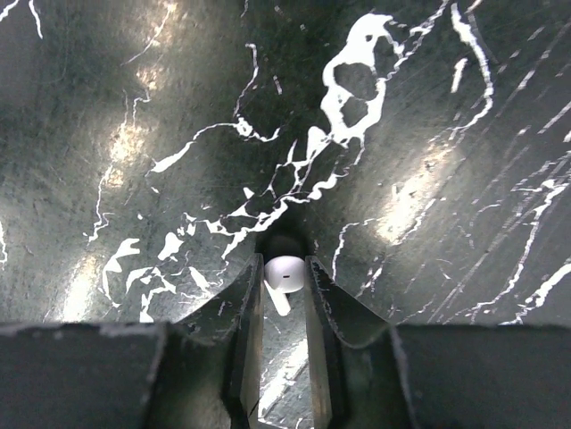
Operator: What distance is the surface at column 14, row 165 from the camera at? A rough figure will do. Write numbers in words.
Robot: One hundred thirty-three millimetres.
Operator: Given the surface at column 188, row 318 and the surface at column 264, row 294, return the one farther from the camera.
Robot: The surface at column 264, row 294.
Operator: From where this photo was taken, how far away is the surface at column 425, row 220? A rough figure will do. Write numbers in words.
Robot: One hundred forty-six millimetres.
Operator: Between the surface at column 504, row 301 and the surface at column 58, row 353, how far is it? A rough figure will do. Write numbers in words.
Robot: One hundred eighty-four millimetres.
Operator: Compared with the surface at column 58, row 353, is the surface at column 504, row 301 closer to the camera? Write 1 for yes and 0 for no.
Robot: 0
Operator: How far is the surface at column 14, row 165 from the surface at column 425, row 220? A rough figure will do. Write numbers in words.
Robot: One hundred sixty-four millimetres.
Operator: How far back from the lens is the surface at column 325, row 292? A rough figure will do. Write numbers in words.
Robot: One hundred one millimetres.
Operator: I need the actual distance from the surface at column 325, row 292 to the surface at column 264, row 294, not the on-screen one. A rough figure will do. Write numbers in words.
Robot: Fifty-six millimetres.
